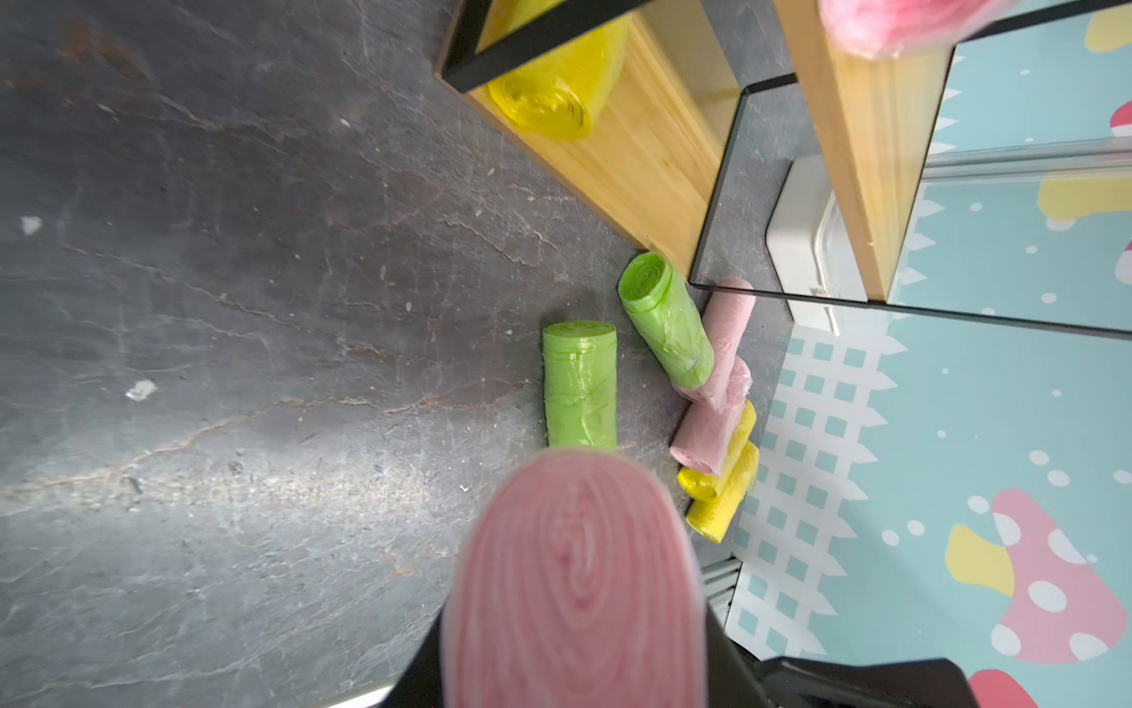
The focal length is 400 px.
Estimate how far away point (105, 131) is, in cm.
13.6
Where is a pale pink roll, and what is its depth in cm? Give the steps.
Pixel: (701, 441)
Edge pixels: (690, 405), (739, 421)
Span in pixels = sqrt((739 - 690)^2 + (421 - 405)^2) = 52 px
Real span: about 5.5 cm
Distance from the camera = focal length * real span / span in pixels = 400 * 5.5 / 52 = 42.3 cm
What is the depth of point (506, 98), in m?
0.22
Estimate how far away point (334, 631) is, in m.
0.22
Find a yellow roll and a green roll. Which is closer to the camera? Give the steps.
Yellow roll: pixel (709, 514), depth: about 49.4 cm
Green roll: pixel (658, 303), depth: about 31.9 cm
Comparison: 31.9 < 49.4
Closer: green roll
